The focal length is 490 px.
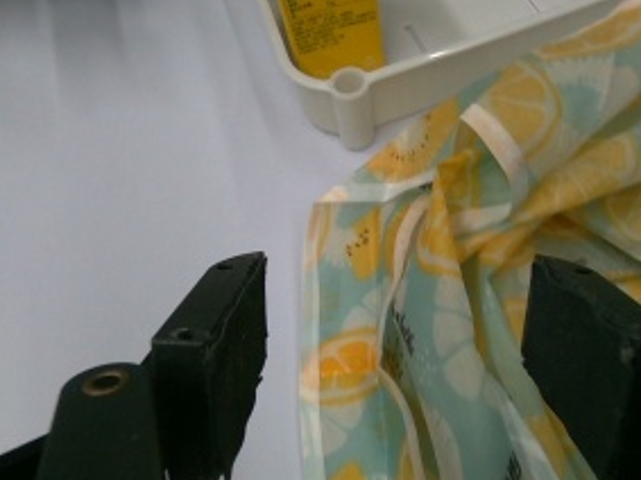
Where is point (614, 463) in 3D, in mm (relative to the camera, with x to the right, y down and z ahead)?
(43, 33, 68)

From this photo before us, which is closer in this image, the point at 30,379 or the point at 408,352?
the point at 408,352

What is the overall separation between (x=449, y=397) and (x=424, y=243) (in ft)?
0.144

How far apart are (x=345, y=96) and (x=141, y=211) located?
111mm

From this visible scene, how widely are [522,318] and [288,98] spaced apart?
166 millimetres

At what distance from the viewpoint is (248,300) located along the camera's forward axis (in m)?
0.084

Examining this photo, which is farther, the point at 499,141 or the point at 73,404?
the point at 499,141

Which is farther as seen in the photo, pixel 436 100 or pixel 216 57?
pixel 216 57

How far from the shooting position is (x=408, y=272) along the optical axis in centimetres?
15.1

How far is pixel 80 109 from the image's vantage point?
0.278 m

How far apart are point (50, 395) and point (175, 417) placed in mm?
164

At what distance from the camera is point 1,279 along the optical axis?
234 mm

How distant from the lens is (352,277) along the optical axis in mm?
196

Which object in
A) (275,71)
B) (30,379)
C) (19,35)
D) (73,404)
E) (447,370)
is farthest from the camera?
(19,35)

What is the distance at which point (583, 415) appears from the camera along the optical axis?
0.075m

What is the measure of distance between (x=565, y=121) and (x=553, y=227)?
0.054 m

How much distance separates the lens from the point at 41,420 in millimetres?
199

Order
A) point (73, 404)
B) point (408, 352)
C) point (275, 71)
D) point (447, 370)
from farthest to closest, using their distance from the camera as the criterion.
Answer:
point (275, 71), point (408, 352), point (447, 370), point (73, 404)

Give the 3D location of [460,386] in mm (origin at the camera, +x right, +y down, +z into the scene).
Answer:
(35, 37, 121)

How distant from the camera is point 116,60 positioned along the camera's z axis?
11.49 inches

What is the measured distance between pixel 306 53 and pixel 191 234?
0.322 ft

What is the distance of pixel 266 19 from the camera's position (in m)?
0.226

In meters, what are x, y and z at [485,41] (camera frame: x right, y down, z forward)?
(0.069, -0.082, 0.202)
